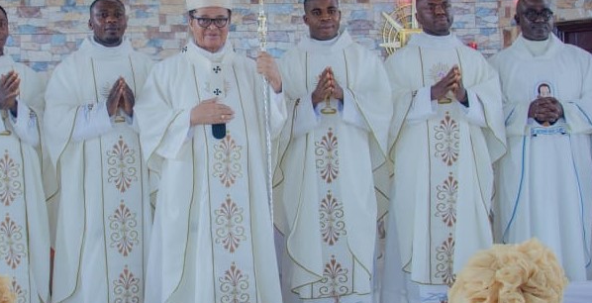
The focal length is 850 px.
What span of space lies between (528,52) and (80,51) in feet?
8.45

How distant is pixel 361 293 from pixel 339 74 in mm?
1197

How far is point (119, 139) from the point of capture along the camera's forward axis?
446 cm

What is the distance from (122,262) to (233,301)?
645 millimetres

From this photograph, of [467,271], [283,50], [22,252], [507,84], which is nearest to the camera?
[467,271]

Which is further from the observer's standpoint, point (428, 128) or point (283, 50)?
point (283, 50)

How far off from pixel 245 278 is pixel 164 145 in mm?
781

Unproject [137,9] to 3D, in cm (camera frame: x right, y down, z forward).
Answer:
(-184, -165, 980)

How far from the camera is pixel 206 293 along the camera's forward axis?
415 cm

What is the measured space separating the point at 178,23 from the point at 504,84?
555 centimetres

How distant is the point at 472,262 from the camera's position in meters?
2.63

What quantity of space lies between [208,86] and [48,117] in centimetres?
87

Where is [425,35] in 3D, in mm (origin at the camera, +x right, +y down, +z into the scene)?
(739, -670, 5010)

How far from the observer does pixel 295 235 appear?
15.1ft

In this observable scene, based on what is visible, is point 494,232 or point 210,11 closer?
point 210,11

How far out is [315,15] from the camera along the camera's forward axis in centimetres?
473

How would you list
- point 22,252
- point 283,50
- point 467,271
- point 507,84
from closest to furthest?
point 467,271 < point 22,252 < point 507,84 < point 283,50

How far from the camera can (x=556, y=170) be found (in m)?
4.91

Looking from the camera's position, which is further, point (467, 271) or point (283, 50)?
point (283, 50)

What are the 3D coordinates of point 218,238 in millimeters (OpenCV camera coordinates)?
(-388, 432, 4244)

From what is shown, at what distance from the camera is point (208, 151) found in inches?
169

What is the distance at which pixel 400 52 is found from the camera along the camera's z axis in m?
5.05

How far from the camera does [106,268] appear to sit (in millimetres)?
4351
